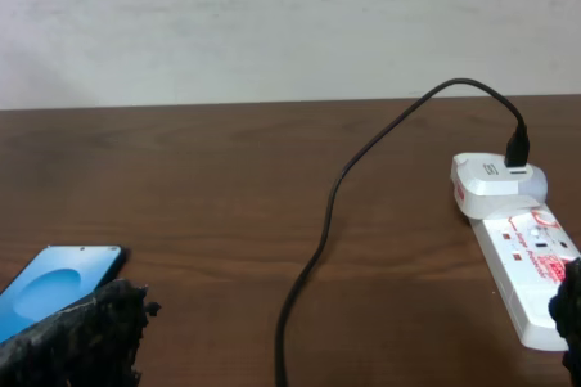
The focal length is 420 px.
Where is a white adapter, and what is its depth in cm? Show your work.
Position in the image: (500, 193)
Endpoints: (487, 263), (561, 229)
Size in the image = √((561 - 487)² + (263 - 229)²) = 81 px
True size ≈ 6.4 cm
Distance = focal length · true size / size in the image = 420 · 6.4 / 81 = 33.2 cm
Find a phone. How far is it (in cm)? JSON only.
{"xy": [63, 274], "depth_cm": 32.3}
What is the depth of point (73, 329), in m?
0.07
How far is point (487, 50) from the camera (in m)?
0.58
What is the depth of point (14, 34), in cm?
57.5
